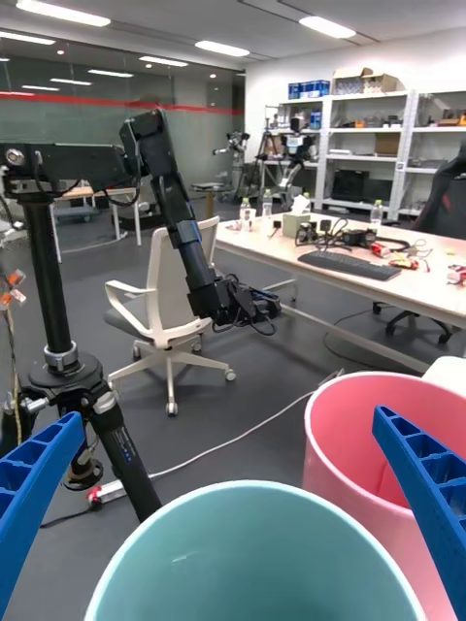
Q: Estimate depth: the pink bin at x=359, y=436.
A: 1.3 feet
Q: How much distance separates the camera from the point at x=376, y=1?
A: 15.7 feet
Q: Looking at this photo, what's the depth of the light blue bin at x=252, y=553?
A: 0.9 feet
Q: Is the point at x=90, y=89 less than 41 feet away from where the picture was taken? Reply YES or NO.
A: YES
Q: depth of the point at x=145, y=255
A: 14.9 feet
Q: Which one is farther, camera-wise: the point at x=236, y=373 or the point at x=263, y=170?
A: the point at x=263, y=170
